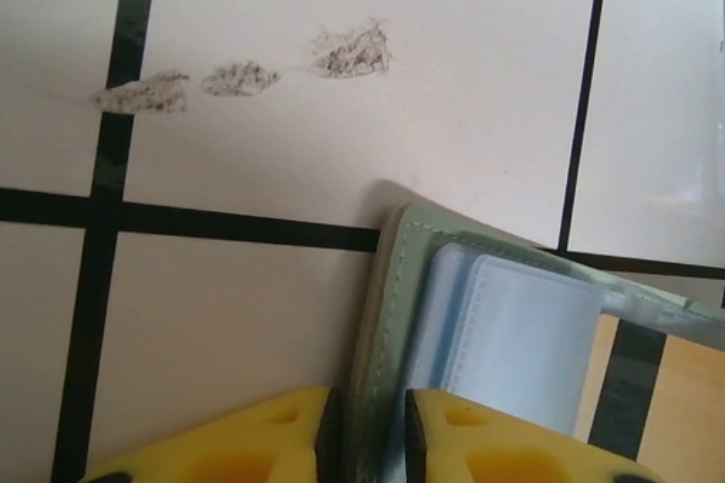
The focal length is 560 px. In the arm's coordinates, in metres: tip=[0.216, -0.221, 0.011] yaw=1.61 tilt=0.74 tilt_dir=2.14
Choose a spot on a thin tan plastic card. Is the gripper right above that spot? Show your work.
Thin tan plastic card: pixel (722, 405)
Going straight down, the gripper lands at: (369, 412)
Offset right in the picture ≈ 0.093 m
Offset up in the picture ≈ -0.018 m
Picture right, in the arm's axes = (cos(yaw), sin(yaw)) = (cos(1.61), sin(1.61)) = (-0.039, 0.999)
Picture up, in the arm's axes = (-sin(yaw), cos(yaw)) = (-0.999, -0.039)
Move = offset right · picture right + offset up · picture up = 0.093 · (-0.039, 0.999) + (-0.018) · (-0.999, -0.039) = (0.014, 0.094) m
New position = tip + move = (0.216, -0.221) + (0.014, 0.094) = (0.230, -0.127) m
Distance to move = √(0.014² + 0.094²) = 0.095 m
Lined up (within 0.02 m)? 0.095 ≥ 0.02, so no
